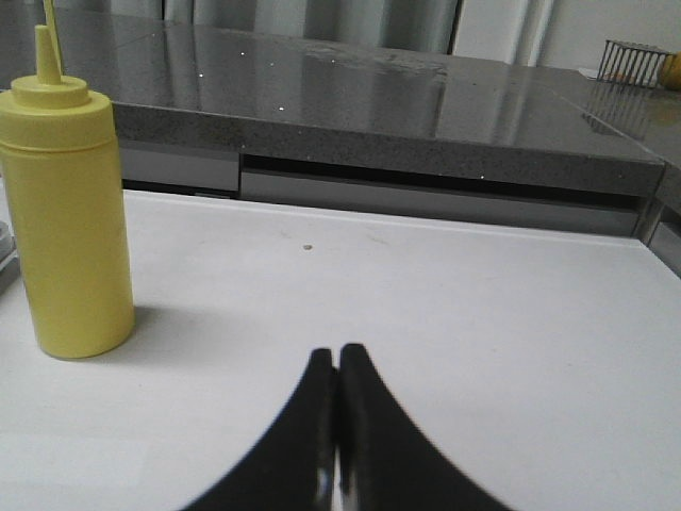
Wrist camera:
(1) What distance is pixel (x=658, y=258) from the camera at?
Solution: It's roughly 57.1 centimeters from the lens.
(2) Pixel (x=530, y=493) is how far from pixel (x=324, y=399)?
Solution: The distance is about 25.6 centimeters.
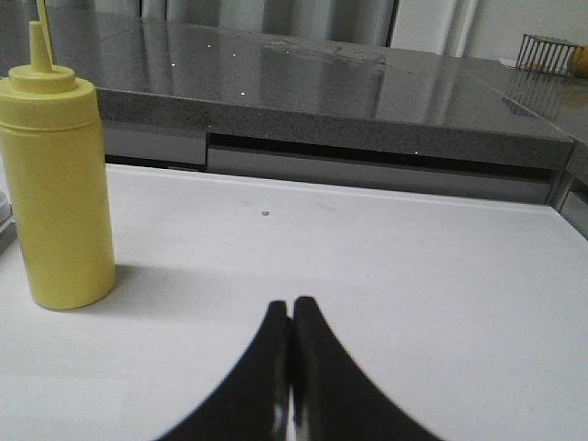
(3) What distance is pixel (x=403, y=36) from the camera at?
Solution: It's roughly 108.1 centimeters from the lens.
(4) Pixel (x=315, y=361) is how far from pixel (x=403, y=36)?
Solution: The distance is about 112.2 centimeters.
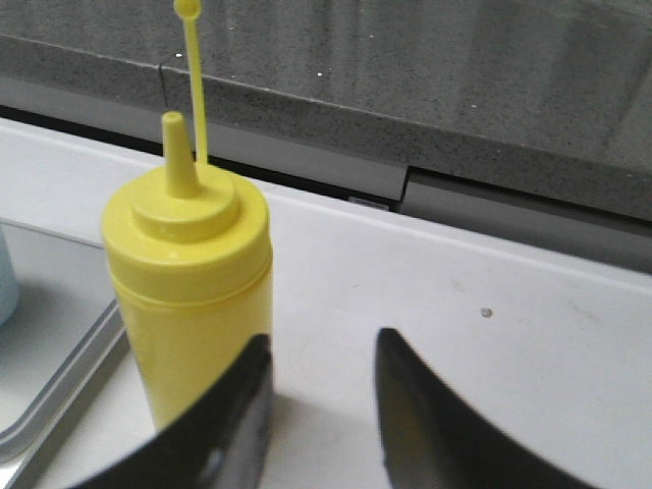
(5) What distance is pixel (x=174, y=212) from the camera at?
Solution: It's roughly 16.8 centimeters from the lens.
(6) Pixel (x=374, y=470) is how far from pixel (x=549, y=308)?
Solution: The distance is about 19.2 centimeters.
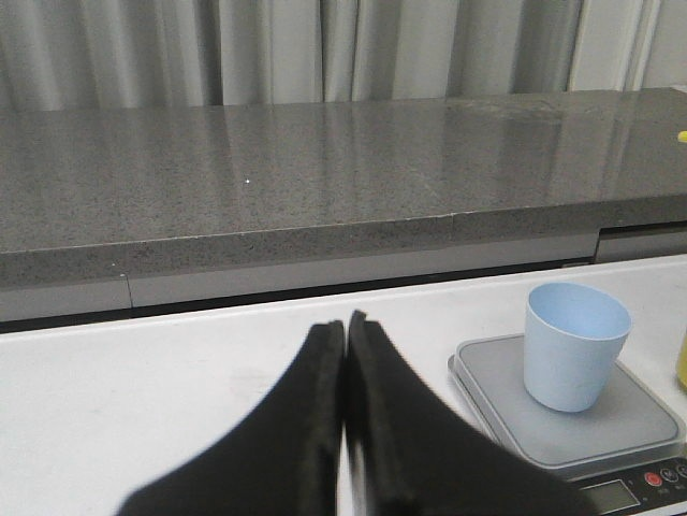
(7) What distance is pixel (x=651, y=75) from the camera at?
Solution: It's roughly 129.8 centimeters from the lens.
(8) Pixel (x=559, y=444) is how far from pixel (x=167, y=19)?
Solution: The distance is about 101.5 centimeters.
